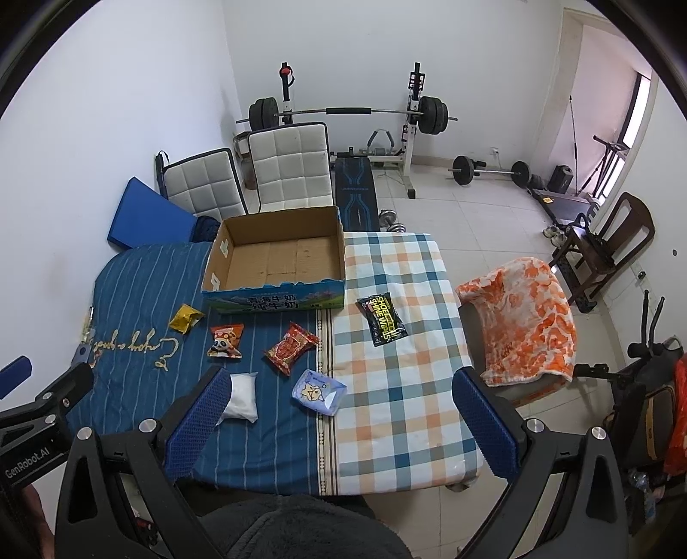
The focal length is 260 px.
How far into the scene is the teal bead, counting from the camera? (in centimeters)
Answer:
Teal bead not found
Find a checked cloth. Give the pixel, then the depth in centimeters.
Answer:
(399,387), 54.1 centimeters
